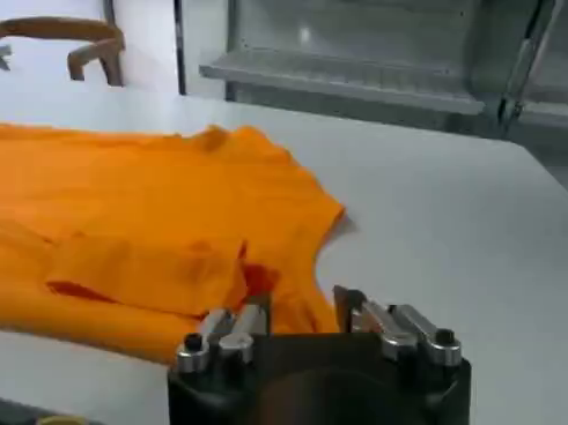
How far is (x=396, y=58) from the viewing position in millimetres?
1445

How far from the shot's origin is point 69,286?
278mm

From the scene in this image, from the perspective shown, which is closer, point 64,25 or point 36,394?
point 36,394

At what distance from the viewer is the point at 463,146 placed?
61.3 cm

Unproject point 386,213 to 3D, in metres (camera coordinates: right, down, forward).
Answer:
(0.112, 0.001, 0.413)

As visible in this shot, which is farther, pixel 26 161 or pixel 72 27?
pixel 72 27

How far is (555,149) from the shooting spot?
4.369 feet

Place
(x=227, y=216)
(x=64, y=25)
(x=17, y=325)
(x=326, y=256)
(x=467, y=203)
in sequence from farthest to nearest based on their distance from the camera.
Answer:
(x=64, y=25)
(x=467, y=203)
(x=227, y=216)
(x=326, y=256)
(x=17, y=325)

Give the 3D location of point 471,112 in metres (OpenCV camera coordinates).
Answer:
(0.577, -0.307, 1.158)

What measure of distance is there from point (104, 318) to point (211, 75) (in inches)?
44.90

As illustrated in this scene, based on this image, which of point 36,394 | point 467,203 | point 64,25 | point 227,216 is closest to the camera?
point 36,394

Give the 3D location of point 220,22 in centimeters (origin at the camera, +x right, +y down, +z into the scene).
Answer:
(-23.1, -69.5, 141.8)

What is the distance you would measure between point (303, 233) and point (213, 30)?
1.225 m

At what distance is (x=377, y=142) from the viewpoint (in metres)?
0.597

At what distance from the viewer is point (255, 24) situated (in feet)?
4.928

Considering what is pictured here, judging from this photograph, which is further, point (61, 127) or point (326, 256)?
point (61, 127)

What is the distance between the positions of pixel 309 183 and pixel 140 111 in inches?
13.75

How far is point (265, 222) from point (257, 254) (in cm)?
5.3

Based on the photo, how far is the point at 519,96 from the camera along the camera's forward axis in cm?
100.3

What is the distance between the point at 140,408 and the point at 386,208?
0.306m

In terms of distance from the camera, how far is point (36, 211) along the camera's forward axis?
361 millimetres

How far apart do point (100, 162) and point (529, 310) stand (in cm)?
46.7

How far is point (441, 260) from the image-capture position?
0.344 meters
